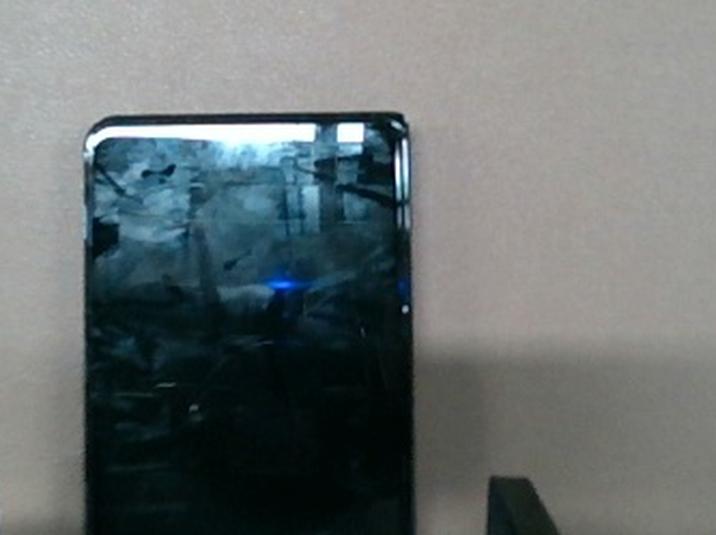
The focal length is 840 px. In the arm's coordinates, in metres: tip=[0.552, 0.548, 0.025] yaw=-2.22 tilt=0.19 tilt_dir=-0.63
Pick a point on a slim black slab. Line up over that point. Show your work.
Slim black slab: at (248, 409)
Where the gripper would land: (254, 476)
Offset right in the picture ≈ -0.001 m
Offset up in the picture ≈ 0.014 m
Picture right, in the arm's axes = (cos(yaw), sin(yaw)) = (cos(-2.22), sin(-2.22)) = (-0.605, -0.797)
Picture up, in the arm's axes = (-sin(yaw), cos(yaw)) = (0.797, -0.605)
Move = offset right × picture right + offset up × picture up = -0.001 × (-0.605, -0.797) + 0.014 × (0.797, -0.605) = (0.012, -0.008) m
New position = tip + move = (0.552, 0.548) + (0.012, -0.008) = (0.564, 0.540) m
Length of the move = √(0.012² + (-0.008)²) = 0.014 m
Already lined up (within 0.02 m)? 0.014 < 0.02, so yes
